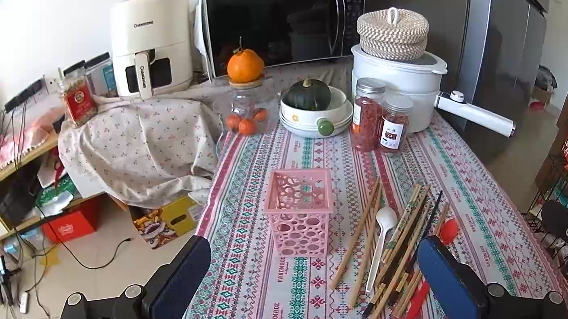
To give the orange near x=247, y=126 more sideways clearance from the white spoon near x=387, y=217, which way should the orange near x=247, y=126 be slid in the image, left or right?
left
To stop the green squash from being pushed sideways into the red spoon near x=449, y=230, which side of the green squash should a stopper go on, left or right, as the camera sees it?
right
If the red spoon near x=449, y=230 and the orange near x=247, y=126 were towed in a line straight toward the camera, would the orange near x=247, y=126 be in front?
no
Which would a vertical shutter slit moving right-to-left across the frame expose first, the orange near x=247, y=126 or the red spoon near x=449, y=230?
the red spoon
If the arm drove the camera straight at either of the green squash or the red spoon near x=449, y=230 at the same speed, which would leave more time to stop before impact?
the green squash
